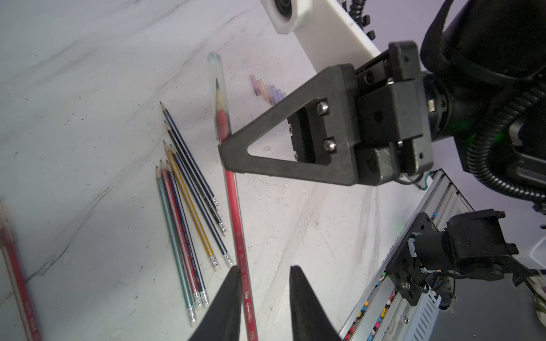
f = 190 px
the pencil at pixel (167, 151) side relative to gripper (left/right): left
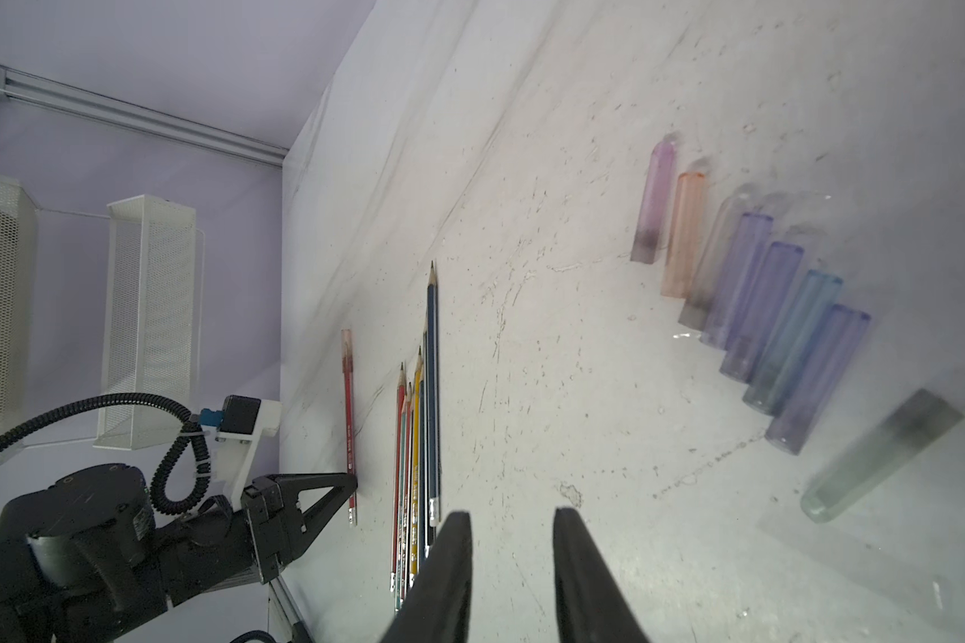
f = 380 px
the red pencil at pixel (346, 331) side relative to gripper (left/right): left
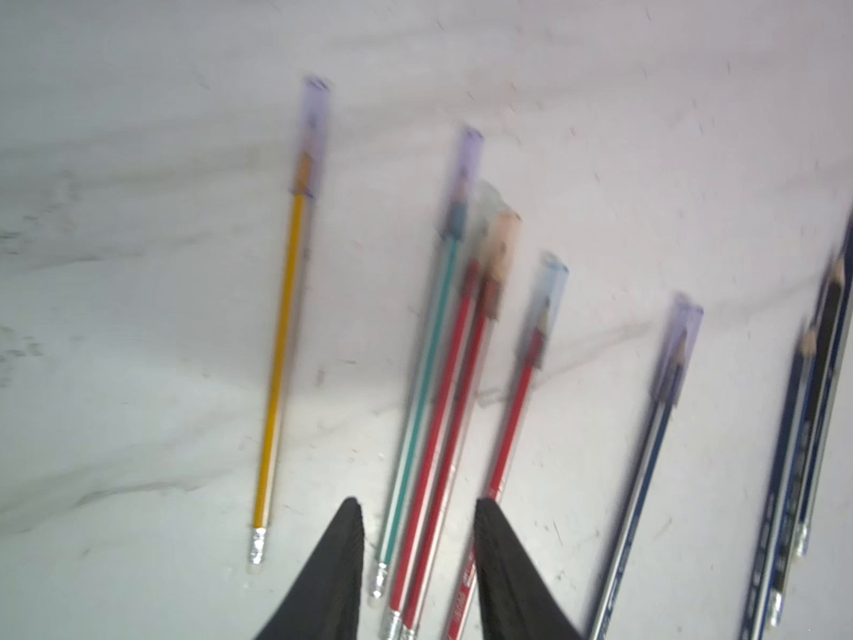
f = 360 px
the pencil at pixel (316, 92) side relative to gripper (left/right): left
